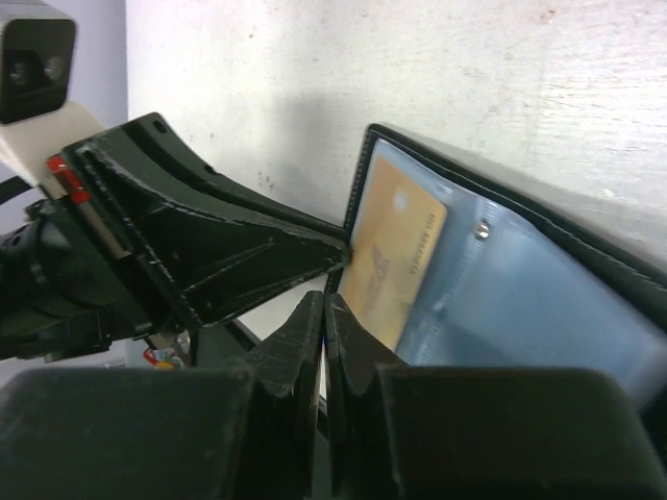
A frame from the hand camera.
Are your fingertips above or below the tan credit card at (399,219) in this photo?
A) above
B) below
B
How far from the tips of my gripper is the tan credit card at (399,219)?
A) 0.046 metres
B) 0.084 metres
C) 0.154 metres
A
